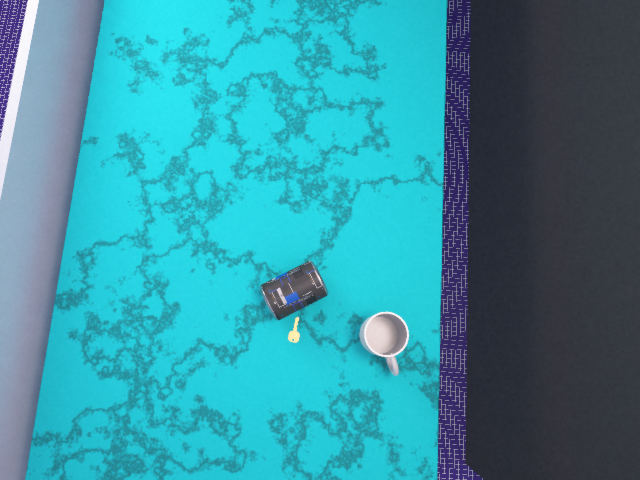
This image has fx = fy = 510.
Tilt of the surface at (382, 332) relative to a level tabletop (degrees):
0°
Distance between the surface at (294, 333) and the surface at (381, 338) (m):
0.165 metres
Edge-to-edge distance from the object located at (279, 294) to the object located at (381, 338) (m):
0.084 metres
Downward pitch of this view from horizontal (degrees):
79°
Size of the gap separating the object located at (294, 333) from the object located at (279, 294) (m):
0.019 metres
